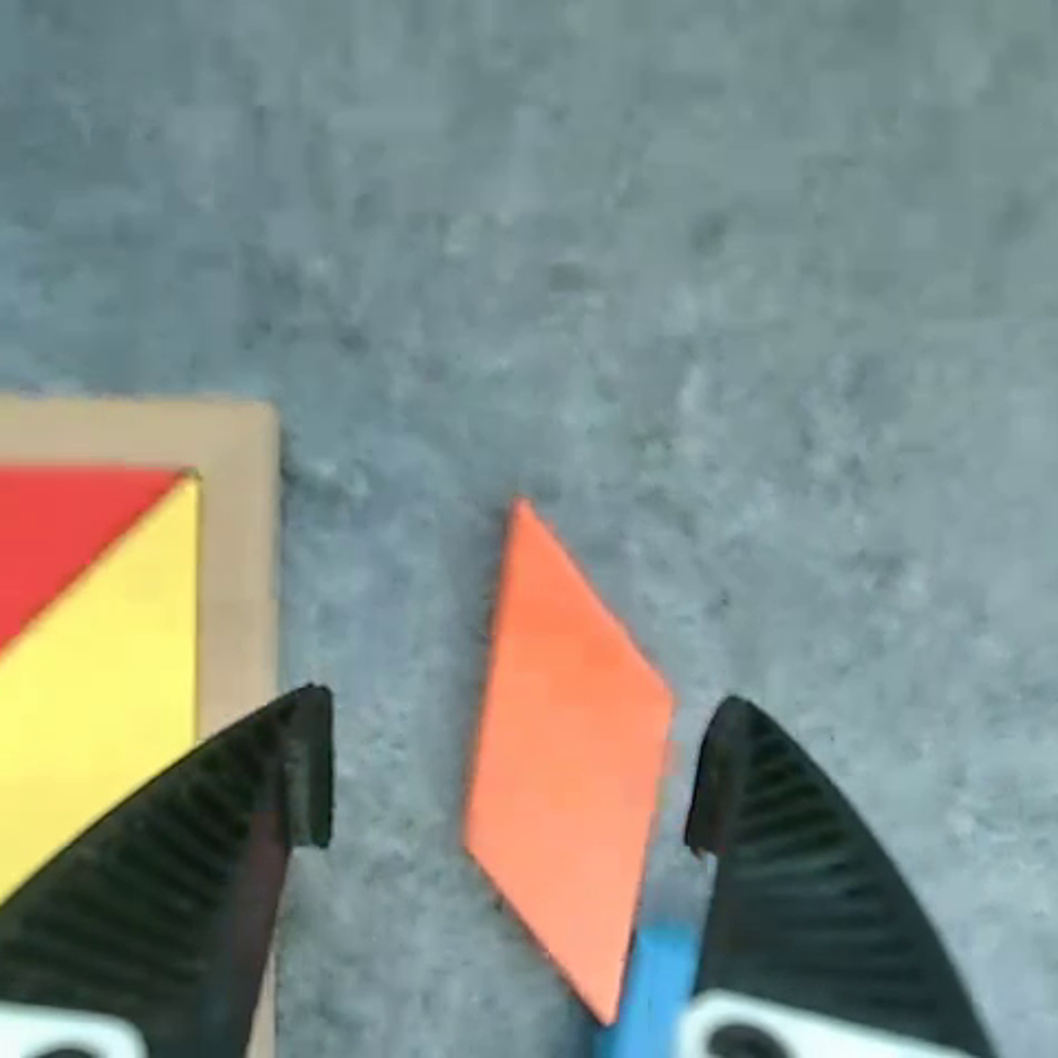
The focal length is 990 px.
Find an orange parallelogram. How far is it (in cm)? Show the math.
Pixel: (569, 761)
Edge pixels: (475, 748), (662, 776)
Size in pixels = sqrt((662 - 475)^2 + (776 - 748)^2) = 189 px
Actual size: about 2.7 cm
Depth = focal length * actual size / size in pixels = 990 * 2.7 / 189 = 14.1 cm
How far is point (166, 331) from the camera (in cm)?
14.6
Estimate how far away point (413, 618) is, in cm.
14.8
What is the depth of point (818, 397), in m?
0.145
